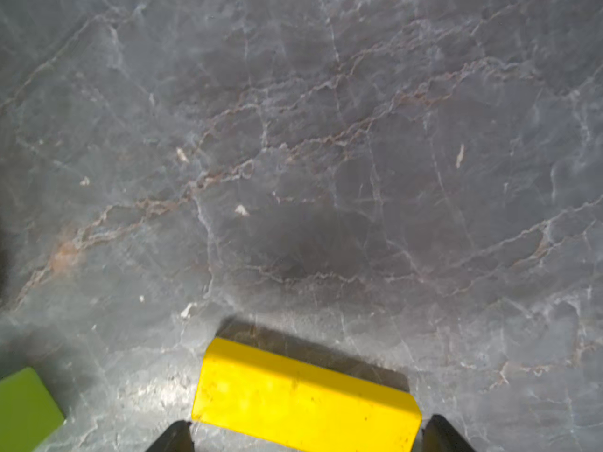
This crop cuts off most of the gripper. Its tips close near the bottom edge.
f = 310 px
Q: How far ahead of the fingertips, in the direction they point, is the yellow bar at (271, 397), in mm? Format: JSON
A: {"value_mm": 27}
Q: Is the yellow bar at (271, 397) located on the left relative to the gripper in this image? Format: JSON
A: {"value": true}
